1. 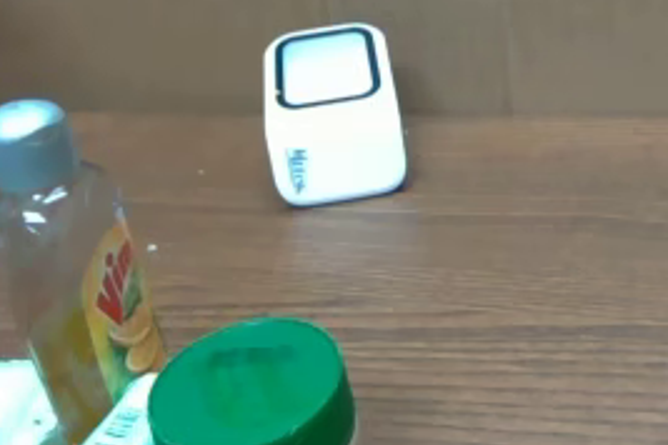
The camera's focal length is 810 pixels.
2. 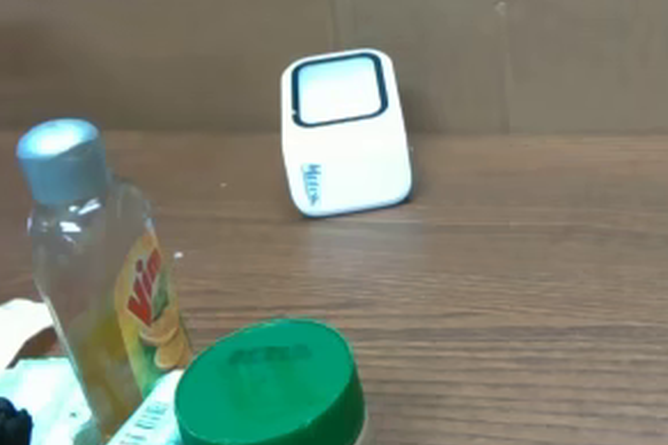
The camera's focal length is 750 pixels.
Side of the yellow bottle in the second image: left.
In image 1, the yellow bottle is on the left.
